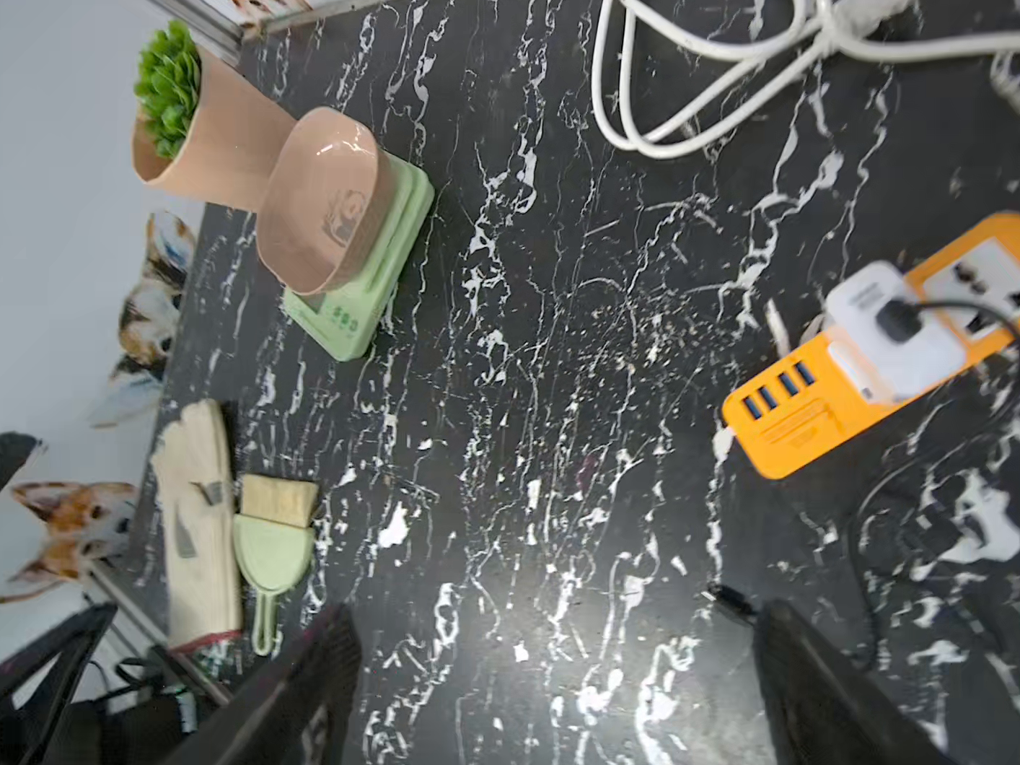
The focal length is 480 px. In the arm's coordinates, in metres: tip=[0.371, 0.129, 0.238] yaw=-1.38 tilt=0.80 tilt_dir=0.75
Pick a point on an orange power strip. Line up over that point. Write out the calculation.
Orange power strip: at (798, 410)
Where the gripper would land: (744, 512)
Error right in the picture ≈ 0.036 m
Error up in the picture ≈ 0.053 m
Picture right, in the arm's axes = (cos(yaw), sin(yaw)) = (cos(-1.38), sin(-1.38)) = (0.190, -0.982)
Picture up, in the arm's axes = (-sin(yaw), cos(yaw)) = (0.982, 0.190)
Move = error right × picture right + error up × picture up = 0.036 × (0.190, -0.982) + 0.053 × (0.982, 0.190) = (0.059, -0.025) m
New position = tip + move = (0.371, 0.129) + (0.059, -0.025) = (0.430, 0.104) m
Distance to move = √(0.059² + (-0.025)²) = 0.064 m
Already lined up (within 0.02 m)? 0.064 ≥ 0.02, so no
